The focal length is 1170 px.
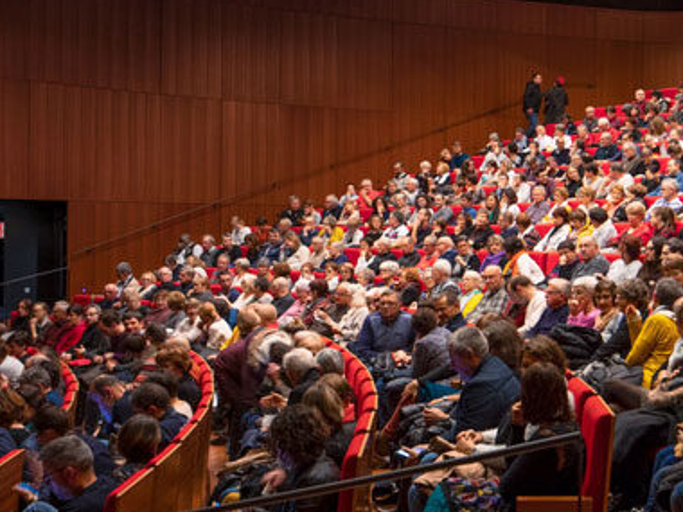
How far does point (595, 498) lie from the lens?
2822 millimetres

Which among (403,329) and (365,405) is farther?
(403,329)

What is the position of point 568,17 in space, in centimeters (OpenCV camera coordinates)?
(284, -301, 1443)

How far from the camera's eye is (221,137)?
12.8m

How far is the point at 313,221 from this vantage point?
39.5ft

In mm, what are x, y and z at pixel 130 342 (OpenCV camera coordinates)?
(-1107, 467, 6784)

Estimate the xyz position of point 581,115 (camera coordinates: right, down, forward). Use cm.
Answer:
(298, -175, 1433)

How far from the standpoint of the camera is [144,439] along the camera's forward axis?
3657mm

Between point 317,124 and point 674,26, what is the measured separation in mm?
4936

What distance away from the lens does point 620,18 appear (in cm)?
1460

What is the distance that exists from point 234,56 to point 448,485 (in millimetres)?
10202

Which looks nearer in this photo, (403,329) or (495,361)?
(495,361)

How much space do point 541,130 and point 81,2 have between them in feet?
15.6

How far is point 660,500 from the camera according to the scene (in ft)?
9.94

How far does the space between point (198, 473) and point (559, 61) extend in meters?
10.9

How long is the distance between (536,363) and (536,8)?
12.0 m

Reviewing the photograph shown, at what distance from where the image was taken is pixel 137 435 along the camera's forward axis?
3.66 meters

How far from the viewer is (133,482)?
3.20 meters

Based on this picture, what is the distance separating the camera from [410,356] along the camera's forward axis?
5.51 metres

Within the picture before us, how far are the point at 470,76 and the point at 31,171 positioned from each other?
513cm
